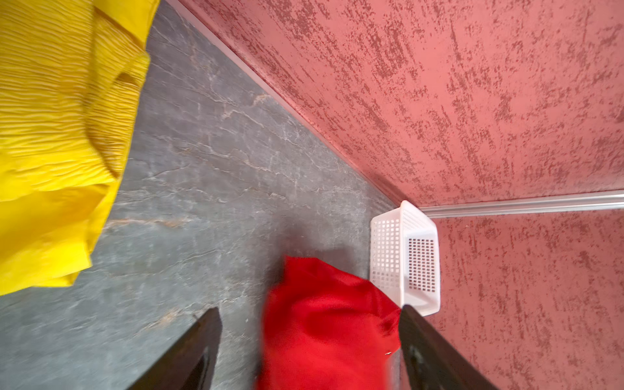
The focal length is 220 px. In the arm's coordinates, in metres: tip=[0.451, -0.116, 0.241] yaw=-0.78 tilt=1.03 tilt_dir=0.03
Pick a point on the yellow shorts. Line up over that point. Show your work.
Yellow shorts: at (61, 135)
Where the gripper would land: (150, 273)
Offset right in the picture ≈ -0.083 m
Offset up in the picture ≈ 0.107 m
Picture right, in the arm's axes = (cos(yaw), sin(yaw)) = (cos(-0.78), sin(-0.78)) = (0.711, -0.703)
Picture up, in the arm's axes = (-sin(yaw), cos(yaw)) = (0.703, 0.711)
Move = offset right × picture right + offset up × picture up = -0.083 × (0.711, -0.703) + 0.107 × (0.703, 0.711) = (0.016, 0.134) m
Goal = tip + move = (0.451, -0.116) + (0.016, 0.134) = (0.467, 0.018) m
Distance to move = √(0.016² + 0.134²) = 0.135 m
Lined up before moving (within 0.02 m)? 0.135 ≥ 0.02, so no
